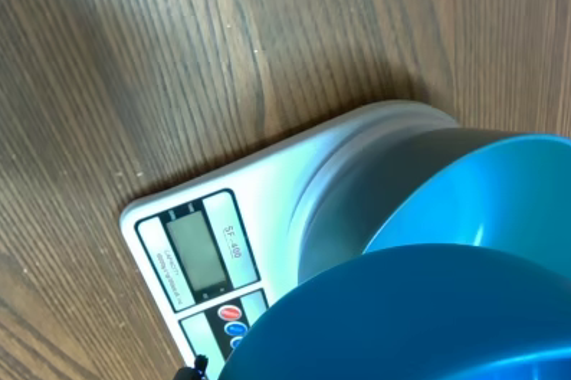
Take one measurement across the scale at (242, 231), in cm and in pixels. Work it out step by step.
True size ≈ 17.4 cm
Opposite edges: (158, 307), (384, 103)
Apparent size = √((384 - 158)² + (307 - 103)²) = 304 px
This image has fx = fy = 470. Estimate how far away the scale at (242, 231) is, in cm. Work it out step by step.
Distance from the camera = focal length · true size / apparent size = 470 · 17.4 / 304 = 26.9 cm
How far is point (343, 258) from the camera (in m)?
0.20
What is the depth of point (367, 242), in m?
0.19
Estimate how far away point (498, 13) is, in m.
0.28
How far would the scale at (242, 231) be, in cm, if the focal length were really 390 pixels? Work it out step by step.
Distance from the camera = focal length · true size / apparent size = 390 · 17.4 / 304 = 22.3 cm
